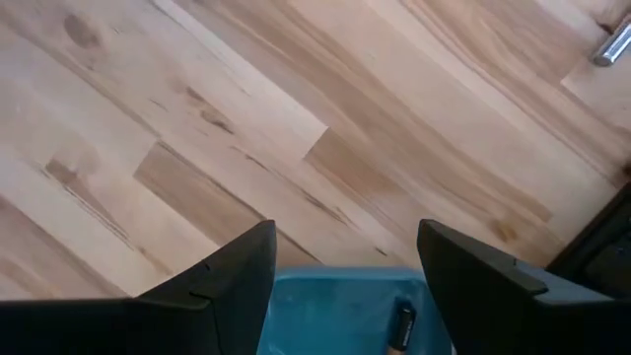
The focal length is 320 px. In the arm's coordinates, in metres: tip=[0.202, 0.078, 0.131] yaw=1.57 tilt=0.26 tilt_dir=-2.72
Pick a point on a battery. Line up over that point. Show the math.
Battery: pixel (403, 325)
Going straight down, the gripper lands at: (355, 179)
Offset right in the image ≈ 0.039 m
Offset up in the image ≈ -0.113 m
Image right, in the arm's axes = (cos(yaw), sin(yaw)) = (cos(1.57), sin(1.57)) = (0.001, 1.000)
Image up, in the arm's axes = (-sin(yaw), cos(yaw)) = (-1.000, 0.001)
Move = offset right × image right + offset up × image up = 0.039 × (0.001, 1.000) + (-0.113) × (-1.000, 0.001) = (0.113, 0.039) m
Goal = tip + move = (0.202, 0.078) + (0.113, 0.039) = (0.315, 0.117) m
Length of the move = √(0.113² + 0.039²) = 0.120 m
Lined up to begin with (within 0.02 m)? 0.120 ≥ 0.02, so no
